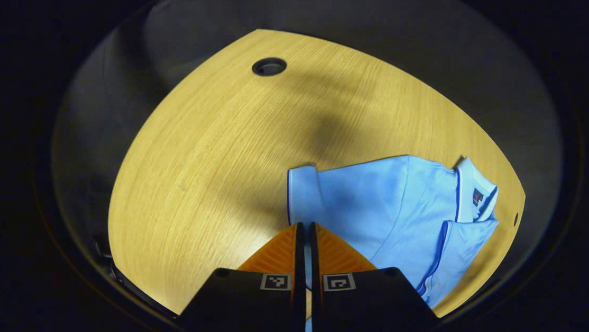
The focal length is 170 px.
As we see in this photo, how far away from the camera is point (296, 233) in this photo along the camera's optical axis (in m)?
0.128

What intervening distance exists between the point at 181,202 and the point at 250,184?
10.4 cm

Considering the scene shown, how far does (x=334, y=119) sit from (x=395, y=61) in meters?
0.208

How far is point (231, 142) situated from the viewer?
0.655ft

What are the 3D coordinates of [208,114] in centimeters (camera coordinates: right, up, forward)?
(-12.6, 8.3, 21.3)

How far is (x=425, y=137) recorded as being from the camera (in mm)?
193

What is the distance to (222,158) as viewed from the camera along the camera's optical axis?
19.5 cm

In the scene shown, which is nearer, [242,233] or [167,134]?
[242,233]

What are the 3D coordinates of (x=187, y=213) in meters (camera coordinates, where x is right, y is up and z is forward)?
(-0.138, -0.069, 0.177)

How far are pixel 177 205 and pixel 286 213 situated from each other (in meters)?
0.148

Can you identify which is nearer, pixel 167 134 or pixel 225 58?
pixel 167 134

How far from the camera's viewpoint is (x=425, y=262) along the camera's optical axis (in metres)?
0.136

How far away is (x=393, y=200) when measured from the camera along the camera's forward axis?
0.550 feet

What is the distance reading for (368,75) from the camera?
226 mm

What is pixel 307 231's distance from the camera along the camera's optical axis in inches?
5.97

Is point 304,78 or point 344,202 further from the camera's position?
point 304,78

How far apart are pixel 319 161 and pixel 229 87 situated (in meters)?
0.191

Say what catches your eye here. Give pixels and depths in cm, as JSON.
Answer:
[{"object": "light blue polo shirt", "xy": [392, 205], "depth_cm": 16.7}, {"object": "wooden table", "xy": [206, 152], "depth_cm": 19.8}]
